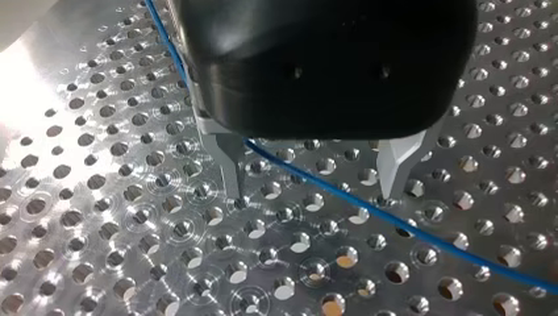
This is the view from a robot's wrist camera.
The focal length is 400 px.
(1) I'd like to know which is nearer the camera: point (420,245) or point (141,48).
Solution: Point (420,245).
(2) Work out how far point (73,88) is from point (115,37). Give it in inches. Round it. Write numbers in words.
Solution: Two inches.
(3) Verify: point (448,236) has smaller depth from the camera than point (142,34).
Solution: Yes.
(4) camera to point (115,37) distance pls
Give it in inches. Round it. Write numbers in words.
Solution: Ten inches.
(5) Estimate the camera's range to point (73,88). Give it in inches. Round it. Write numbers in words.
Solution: Nine inches.
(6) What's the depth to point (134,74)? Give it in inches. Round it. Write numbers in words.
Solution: Nine inches.
